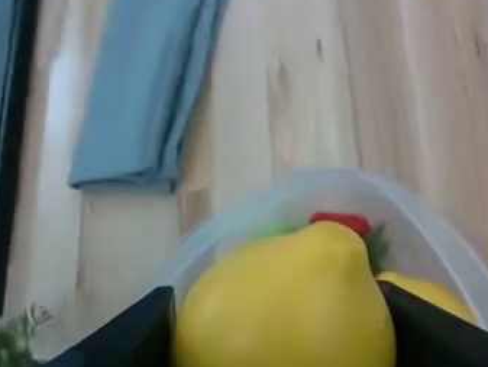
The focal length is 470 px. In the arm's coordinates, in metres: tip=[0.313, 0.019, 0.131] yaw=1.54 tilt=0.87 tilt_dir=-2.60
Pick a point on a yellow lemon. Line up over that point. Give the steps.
Yellow lemon: at (285, 350)
Spot straight below the gripper: (271, 305)
Offset right in the picture ≈ 0.015 m
Offset up in the picture ≈ -0.013 m
Picture right, in the arm's axes = (cos(yaw), sin(yaw)) = (cos(1.54), sin(1.54)) = (0.031, 1.000)
Picture up, in the arm's axes = (-sin(yaw), cos(yaw)) = (-1.000, 0.031)
Move = offset right × picture right + offset up × picture up = 0.015 × (0.031, 1.000) + (-0.013) × (-1.000, 0.031) = (0.013, 0.015) m
New position = tip + move = (0.313, 0.019) + (0.013, 0.015) = (0.326, 0.034) m
Length of the move = √(0.013² + 0.015²) = 0.01985 m
Already lined up (within 0.02 m)? 0.01985 < 0.02, so yes
